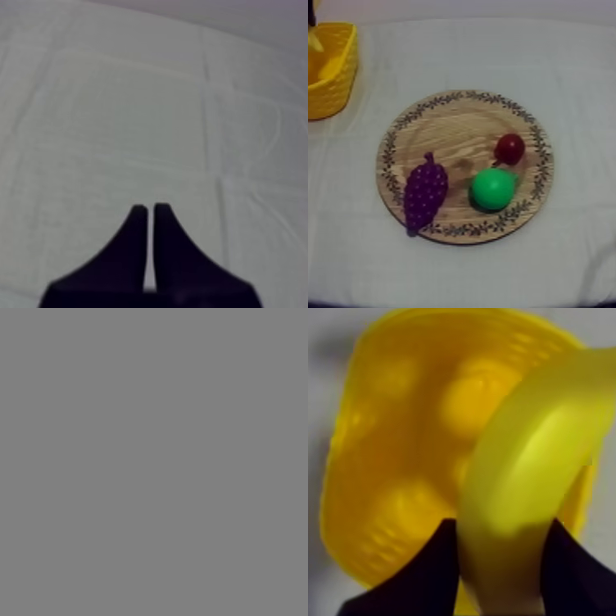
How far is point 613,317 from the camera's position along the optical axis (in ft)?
1.110

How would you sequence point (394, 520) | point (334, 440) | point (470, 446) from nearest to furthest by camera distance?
point (334, 440)
point (394, 520)
point (470, 446)

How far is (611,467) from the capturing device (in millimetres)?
339

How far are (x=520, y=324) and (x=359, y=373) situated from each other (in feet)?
0.423

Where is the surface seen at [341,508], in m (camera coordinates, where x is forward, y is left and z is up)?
(0.256, 0.095, -0.036)

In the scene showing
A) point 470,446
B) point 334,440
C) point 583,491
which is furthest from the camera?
point 470,446

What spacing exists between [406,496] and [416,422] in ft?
0.239

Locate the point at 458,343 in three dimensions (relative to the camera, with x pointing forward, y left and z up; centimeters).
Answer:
(29.5, 0.5, 10.7)

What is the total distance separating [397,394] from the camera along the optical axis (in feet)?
1.012

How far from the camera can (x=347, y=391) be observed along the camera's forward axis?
24.6 cm

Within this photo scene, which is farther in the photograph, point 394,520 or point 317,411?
point 317,411

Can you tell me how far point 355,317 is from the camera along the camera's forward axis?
14.17 inches

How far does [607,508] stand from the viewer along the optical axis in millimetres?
338

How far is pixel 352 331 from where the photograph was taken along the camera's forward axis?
0.360 meters

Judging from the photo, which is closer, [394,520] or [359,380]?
[359,380]

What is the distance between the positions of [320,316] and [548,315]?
27.2 centimetres

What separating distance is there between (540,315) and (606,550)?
26.9 centimetres

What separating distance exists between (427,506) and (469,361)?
0.149 meters

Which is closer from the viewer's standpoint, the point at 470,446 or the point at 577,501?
the point at 577,501

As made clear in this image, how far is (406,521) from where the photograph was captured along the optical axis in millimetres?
316

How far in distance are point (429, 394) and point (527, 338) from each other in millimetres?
120

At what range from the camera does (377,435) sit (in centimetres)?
29.6

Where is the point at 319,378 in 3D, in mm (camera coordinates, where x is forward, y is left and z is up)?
(362, 167, 95)
